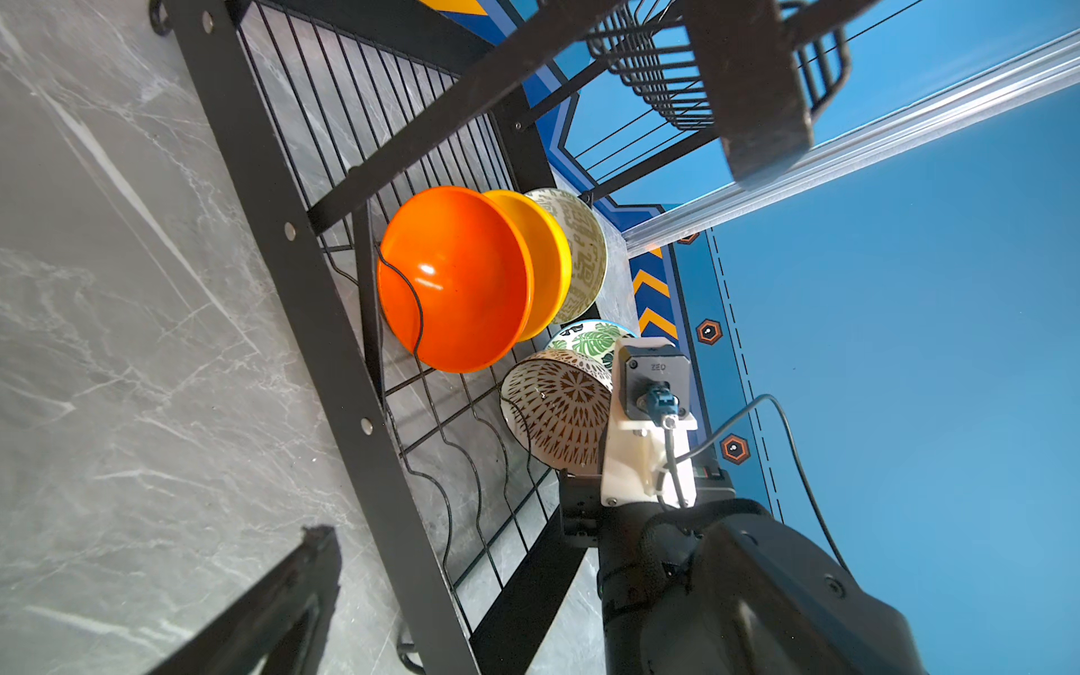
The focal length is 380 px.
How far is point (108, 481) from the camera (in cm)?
15.6
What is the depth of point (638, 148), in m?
0.602
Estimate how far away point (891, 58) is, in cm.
49.2
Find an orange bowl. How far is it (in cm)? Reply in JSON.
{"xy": [451, 242], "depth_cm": 26.0}
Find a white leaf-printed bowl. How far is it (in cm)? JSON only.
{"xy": [557, 387], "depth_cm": 34.4}
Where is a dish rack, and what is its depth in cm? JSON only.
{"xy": [361, 104], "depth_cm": 30.0}
